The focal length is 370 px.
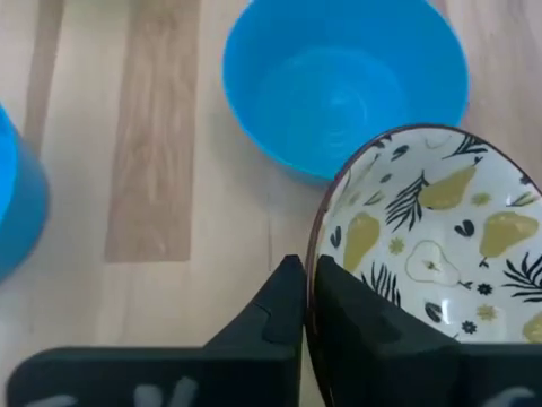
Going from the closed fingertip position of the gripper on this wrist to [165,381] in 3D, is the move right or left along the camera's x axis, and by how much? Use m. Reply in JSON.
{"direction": "left", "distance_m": 0.022}

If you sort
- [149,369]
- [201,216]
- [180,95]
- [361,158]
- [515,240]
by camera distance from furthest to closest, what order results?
[180,95] > [201,216] > [515,240] > [361,158] > [149,369]

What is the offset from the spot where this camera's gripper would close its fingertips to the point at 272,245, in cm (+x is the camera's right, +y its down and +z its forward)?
(-1.0, 0.3, 8.7)

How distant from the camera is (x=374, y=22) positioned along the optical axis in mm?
211

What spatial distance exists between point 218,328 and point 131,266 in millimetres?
56

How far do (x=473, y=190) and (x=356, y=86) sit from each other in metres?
0.106

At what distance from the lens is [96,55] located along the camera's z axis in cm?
22.8

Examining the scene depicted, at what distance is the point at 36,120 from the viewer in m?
0.215

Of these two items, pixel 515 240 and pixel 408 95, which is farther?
pixel 408 95

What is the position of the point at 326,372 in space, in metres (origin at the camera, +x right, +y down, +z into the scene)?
(0.014, 0.041, 0.088)

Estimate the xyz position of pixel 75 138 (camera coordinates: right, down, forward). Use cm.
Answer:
(-11.3, -3.8, 21.2)

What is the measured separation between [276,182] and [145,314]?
0.097 metres

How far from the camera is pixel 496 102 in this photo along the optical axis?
0.221 m

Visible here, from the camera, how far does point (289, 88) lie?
0.730 ft

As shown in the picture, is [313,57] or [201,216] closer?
[201,216]

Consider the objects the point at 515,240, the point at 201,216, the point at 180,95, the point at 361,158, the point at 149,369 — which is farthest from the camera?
the point at 180,95

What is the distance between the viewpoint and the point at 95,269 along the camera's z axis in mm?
192

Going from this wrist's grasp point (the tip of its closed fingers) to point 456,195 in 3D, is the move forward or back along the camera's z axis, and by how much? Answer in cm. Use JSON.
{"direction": "forward", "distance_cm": 3.8}

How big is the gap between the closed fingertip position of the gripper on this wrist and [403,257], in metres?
0.058

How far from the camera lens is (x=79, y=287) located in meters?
0.190

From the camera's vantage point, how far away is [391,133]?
124 millimetres

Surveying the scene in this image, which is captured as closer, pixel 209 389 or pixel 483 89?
pixel 209 389

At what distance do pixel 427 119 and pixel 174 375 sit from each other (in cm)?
20.3

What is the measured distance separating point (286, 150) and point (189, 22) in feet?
0.358

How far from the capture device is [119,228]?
198 mm

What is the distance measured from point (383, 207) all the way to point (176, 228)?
11.0cm

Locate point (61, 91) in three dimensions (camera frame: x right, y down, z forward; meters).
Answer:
(-0.126, -0.068, 0.221)
